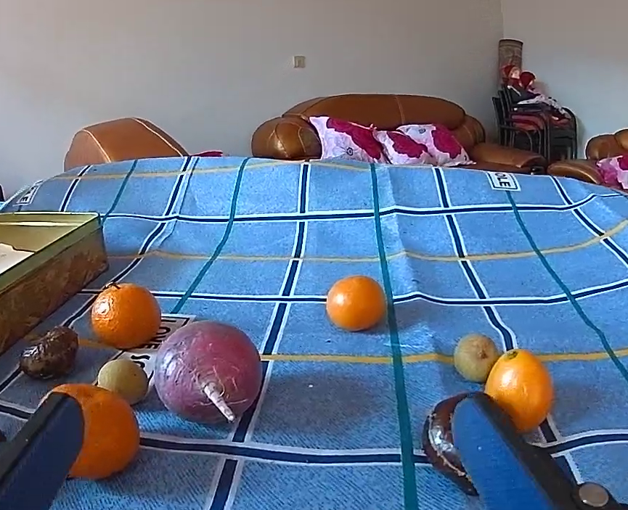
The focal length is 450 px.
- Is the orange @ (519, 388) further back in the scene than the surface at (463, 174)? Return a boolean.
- False
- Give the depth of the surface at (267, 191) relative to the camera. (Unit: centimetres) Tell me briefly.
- 49.5 centimetres.
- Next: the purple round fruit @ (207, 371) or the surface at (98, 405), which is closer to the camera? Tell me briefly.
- The surface at (98, 405), I think.
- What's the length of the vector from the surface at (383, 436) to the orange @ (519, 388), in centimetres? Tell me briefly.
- Estimated: 6.9 centimetres.
